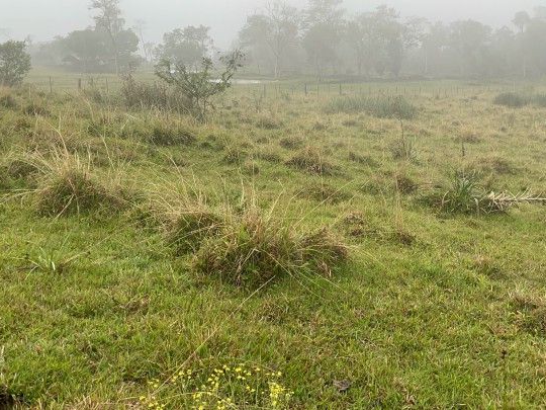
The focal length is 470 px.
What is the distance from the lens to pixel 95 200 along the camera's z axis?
20.8 feet

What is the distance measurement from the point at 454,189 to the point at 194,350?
21.5 ft

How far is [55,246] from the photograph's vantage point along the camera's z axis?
5.13 metres

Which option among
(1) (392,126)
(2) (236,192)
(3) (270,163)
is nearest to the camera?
(2) (236,192)

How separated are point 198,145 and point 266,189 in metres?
3.21

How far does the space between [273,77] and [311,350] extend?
2342 inches

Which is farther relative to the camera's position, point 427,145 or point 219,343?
point 427,145

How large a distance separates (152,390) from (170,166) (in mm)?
6744

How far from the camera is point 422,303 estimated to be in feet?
15.5

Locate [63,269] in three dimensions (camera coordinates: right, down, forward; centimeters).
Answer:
(-203, 63, 459)

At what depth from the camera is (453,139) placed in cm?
1687

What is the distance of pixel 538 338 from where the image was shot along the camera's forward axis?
420 centimetres

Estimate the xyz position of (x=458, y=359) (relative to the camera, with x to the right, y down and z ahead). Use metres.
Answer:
(1.52, 1.27, 3.81)

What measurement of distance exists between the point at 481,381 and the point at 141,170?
6.71 m

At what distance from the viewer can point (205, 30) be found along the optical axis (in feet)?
237

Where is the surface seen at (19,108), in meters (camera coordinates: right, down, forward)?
(-6.71, -2.54, 12.55)

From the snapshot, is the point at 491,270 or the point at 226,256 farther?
the point at 491,270

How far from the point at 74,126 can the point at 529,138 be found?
640 inches

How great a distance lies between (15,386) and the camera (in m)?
2.94

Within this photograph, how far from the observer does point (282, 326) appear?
161 inches

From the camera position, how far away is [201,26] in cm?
7158

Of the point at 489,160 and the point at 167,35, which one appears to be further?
the point at 167,35

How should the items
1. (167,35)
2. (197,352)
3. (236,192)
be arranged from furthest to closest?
(167,35)
(236,192)
(197,352)
